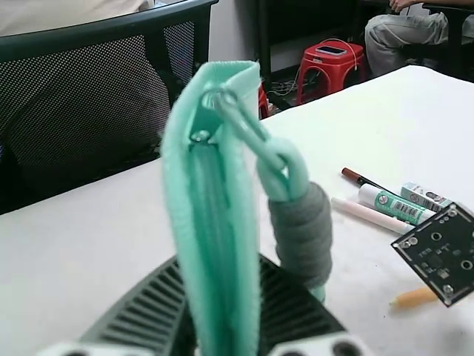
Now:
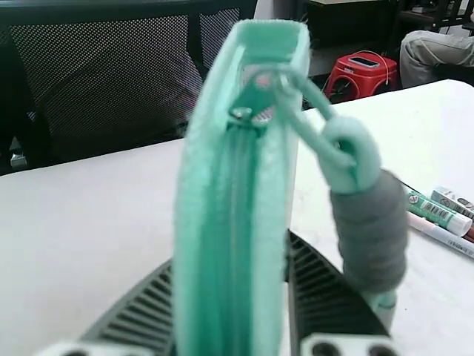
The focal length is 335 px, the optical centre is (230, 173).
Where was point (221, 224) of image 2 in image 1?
moved
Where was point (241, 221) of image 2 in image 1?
moved
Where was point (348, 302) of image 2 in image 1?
on the gripper
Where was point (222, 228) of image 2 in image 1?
moved
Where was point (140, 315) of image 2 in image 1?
on the gripper
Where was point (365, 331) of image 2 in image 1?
on the gripper
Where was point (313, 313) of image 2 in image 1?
on the gripper
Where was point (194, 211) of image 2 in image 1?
moved
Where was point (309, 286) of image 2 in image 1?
on the gripper
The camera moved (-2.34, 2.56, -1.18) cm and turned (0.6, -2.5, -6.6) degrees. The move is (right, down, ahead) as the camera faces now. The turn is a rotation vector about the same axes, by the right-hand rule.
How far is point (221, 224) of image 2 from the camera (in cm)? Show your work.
Same point in image 1: it moved, so can't triangulate
Depth: about 8.1 cm
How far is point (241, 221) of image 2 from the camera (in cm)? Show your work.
Same point in image 1: it moved, so can't triangulate
Depth: about 8.1 cm
